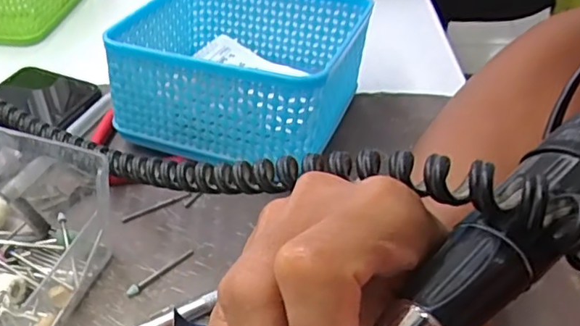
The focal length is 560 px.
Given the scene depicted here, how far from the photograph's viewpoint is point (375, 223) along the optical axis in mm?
159

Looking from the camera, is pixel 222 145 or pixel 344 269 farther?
pixel 222 145

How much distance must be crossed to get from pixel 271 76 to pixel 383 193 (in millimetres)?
125

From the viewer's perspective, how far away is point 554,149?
194 mm

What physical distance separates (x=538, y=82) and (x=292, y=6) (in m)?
0.16

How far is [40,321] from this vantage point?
0.760 ft

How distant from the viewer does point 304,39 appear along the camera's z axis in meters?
0.40

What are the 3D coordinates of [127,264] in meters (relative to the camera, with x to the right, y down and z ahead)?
(-0.084, 0.052, 0.275)

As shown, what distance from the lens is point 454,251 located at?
176 mm

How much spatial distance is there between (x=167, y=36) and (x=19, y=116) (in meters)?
0.12

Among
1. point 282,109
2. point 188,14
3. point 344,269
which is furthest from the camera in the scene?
point 188,14

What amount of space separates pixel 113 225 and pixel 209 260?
0.195 ft

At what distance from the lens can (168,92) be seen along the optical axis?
305 mm

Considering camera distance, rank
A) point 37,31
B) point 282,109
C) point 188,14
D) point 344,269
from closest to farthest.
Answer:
point 344,269 < point 282,109 < point 188,14 < point 37,31

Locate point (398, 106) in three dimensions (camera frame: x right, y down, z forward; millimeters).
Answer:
(69, -37, 401)

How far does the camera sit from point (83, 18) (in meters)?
0.52

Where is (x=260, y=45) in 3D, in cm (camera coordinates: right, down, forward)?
(-2.3, -8.4, 41.3)

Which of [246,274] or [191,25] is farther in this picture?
[191,25]

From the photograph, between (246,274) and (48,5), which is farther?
(48,5)

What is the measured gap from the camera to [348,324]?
141 millimetres

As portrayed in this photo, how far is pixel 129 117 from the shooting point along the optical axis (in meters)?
0.32

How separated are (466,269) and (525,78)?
0.19 meters
